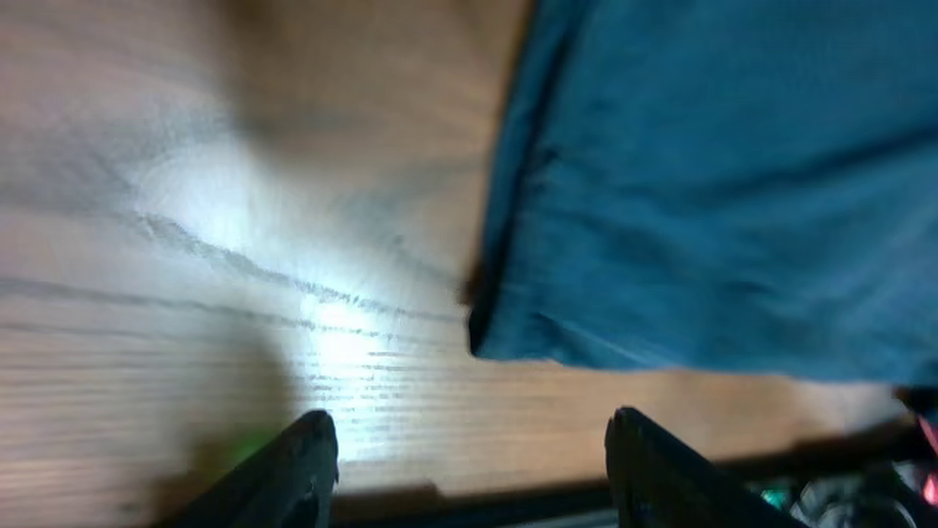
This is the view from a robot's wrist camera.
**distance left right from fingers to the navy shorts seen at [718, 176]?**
The lateral move that lines the hand up with the navy shorts seen at [718, 176] is 0.119 meters to the right.

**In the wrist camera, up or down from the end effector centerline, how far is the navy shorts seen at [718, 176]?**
In the wrist camera image, the vertical offset of the navy shorts seen at [718, 176] from the gripper's pointing line is 0.010 meters up.

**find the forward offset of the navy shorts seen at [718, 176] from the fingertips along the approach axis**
Along where the gripper points, the separation between its tips and the navy shorts seen at [718, 176] is 0.154 meters.

